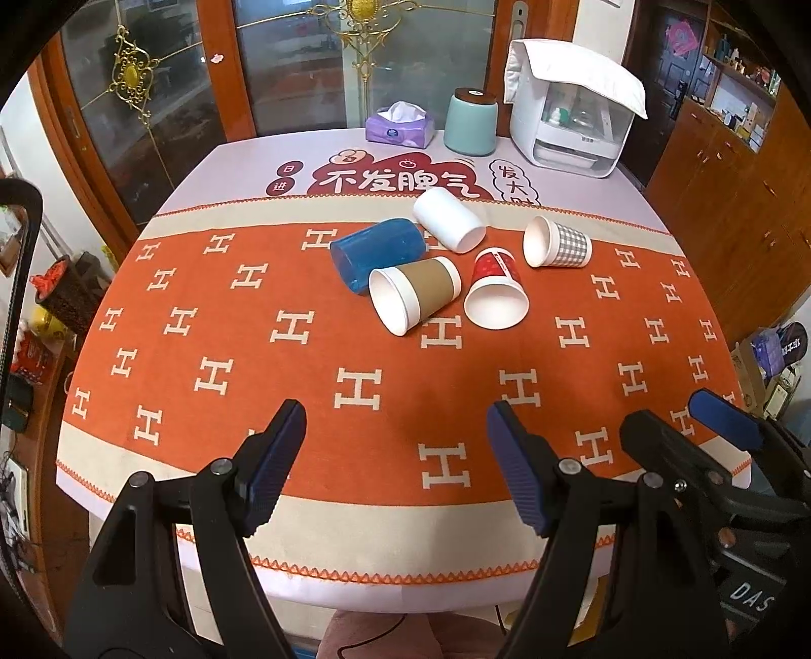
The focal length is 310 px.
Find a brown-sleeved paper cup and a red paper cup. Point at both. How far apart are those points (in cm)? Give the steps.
Brown-sleeved paper cup: at (413, 294), depth ≈ 31.5 cm
Red paper cup: at (497, 289), depth ≈ 32.5 cm
Offset across the image ≈ 9.2 cm
Depth offset = 32.5 − 31.5 = 1.0 cm
Straight-line distance = √(offset across the image² + depth offset²) = √(9.2² + 1.0²) = 9.3 cm
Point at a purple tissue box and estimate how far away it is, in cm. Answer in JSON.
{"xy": [401, 129], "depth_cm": 57.8}
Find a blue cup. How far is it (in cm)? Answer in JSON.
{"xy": [378, 251], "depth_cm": 35.7}
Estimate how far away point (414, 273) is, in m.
0.324
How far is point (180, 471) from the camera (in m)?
0.253
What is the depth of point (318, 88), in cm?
61.3
